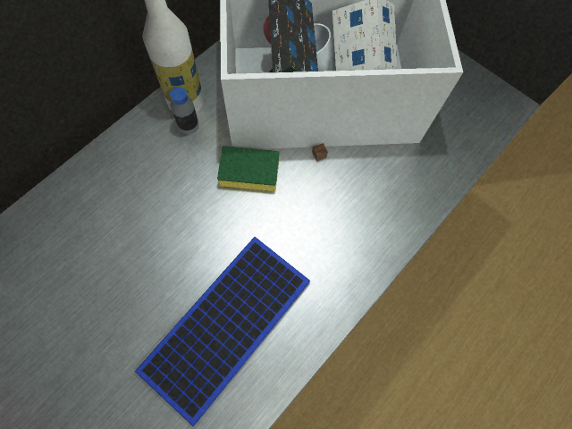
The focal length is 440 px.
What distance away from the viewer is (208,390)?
706 millimetres

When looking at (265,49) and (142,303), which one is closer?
(142,303)

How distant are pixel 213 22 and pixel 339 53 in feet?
2.642

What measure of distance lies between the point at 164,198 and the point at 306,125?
302 millimetres

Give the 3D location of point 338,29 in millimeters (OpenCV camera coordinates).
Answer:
(96, -339, 807)

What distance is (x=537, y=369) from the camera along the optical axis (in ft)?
4.719

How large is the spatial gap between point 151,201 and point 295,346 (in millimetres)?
379

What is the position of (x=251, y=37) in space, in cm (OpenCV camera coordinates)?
(-7.3, -37.7, 93.9)

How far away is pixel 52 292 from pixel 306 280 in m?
0.445

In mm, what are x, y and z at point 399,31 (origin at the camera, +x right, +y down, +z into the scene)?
(245, -394, 948)

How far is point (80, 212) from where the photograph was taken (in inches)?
32.44

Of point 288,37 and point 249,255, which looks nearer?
point 288,37

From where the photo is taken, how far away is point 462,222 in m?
1.613

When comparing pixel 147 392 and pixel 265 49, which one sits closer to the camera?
pixel 147 392

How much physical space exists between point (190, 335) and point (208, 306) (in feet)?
0.183

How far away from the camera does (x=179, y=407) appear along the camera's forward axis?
0.699m

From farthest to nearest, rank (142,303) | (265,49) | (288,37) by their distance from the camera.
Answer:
1. (265,49)
2. (142,303)
3. (288,37)

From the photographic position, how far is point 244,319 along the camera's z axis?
75.0 centimetres

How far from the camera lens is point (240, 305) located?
758 millimetres

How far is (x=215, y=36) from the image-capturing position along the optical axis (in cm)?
151.9

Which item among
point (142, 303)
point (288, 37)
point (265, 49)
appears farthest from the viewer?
point (265, 49)

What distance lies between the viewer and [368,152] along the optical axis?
88.7 cm

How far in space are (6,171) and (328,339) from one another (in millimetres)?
1009
